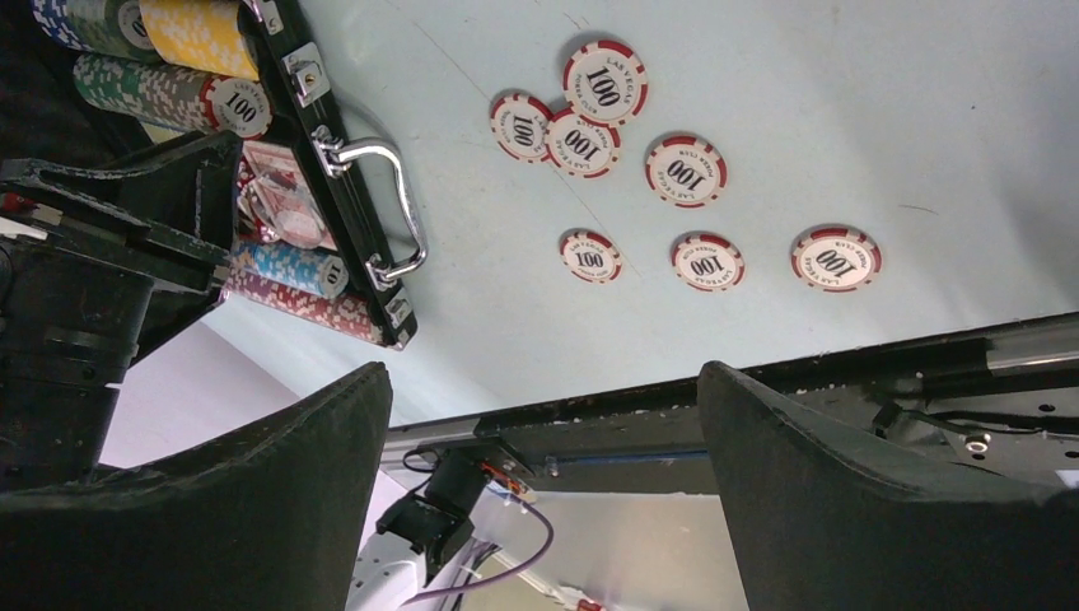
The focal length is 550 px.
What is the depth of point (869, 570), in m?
0.070
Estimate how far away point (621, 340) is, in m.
0.395
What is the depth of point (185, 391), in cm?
76.7
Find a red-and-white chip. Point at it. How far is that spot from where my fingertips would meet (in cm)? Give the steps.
Where the fingertips would meet: at (541, 372), depth ≈ 14.9 cm
Red-and-white chip: at (605, 77), depth ≈ 25.2 cm
Ahead = object depth − fingertip depth = 25.2 − 14.9 = 10.3 cm
Right of the fingertips ≈ 2.9 cm
Down from the fingertips ≈ -12.4 cm
Straight-line distance = √(ahead² + right² + down²) = √(10.3² + 2.9² + (-12.4)²) = 16.4 cm
